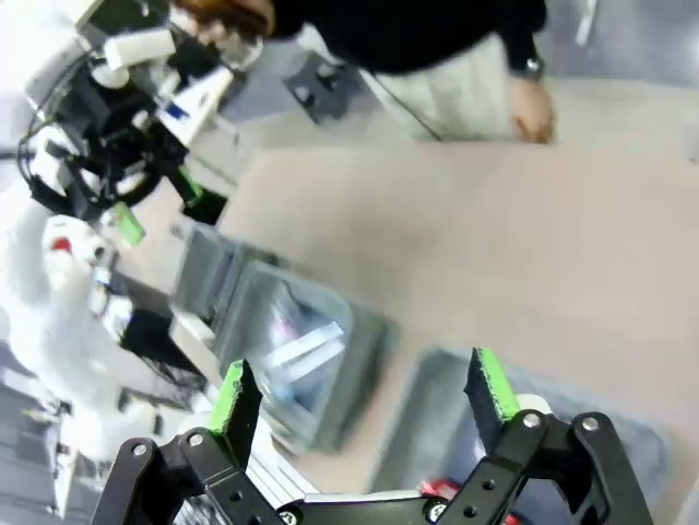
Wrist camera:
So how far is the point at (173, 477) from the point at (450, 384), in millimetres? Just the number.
373
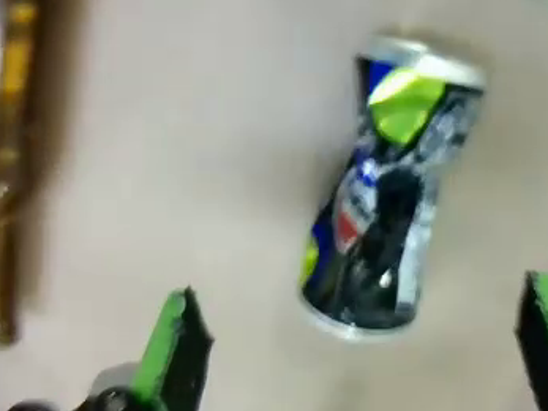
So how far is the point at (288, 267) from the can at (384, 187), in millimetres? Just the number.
80
